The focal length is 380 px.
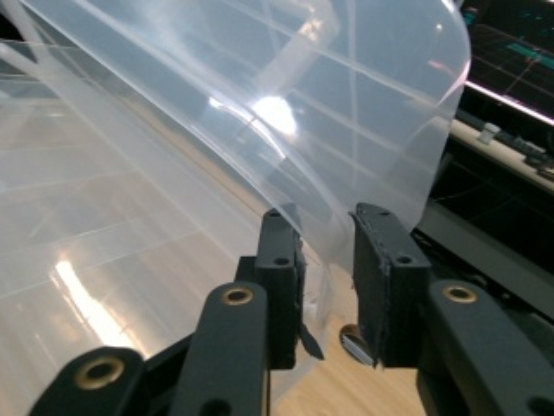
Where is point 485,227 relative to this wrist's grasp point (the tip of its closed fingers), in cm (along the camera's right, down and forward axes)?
(97.3, 8.5, 161.2)

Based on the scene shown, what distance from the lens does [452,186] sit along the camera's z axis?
5.632 feet

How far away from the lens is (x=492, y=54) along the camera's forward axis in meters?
1.376

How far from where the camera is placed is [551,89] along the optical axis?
127.5cm

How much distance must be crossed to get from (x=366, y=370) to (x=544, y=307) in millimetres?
1413

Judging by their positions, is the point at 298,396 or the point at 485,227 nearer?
the point at 298,396

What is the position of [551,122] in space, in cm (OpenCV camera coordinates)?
(98.1, -30.7, 128.8)

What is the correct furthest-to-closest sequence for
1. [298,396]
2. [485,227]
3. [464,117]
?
[485,227] > [464,117] > [298,396]

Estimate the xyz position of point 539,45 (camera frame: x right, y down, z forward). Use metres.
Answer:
(0.931, -0.575, 1.281)

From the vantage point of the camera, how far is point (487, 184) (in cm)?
165.5

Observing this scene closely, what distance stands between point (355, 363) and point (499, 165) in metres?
0.830

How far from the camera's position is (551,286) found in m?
1.351

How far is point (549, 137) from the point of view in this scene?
1.320 metres

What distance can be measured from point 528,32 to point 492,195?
687mm

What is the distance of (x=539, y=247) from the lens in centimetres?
166.0

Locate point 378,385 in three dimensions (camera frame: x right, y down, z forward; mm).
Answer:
(94, 164, 341)

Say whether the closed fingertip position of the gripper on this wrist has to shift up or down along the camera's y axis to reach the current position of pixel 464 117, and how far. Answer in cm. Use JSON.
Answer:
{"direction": "up", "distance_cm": 33.5}

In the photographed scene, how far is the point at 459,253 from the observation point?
5.099 feet

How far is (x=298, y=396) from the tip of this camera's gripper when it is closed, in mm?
242

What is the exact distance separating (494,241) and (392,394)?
1.388 meters

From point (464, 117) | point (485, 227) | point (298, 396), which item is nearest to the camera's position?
point (298, 396)

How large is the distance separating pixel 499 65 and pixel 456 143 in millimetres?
614

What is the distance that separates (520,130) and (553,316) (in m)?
0.715

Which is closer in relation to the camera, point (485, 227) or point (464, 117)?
point (464, 117)

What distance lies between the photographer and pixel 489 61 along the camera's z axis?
54.61 inches
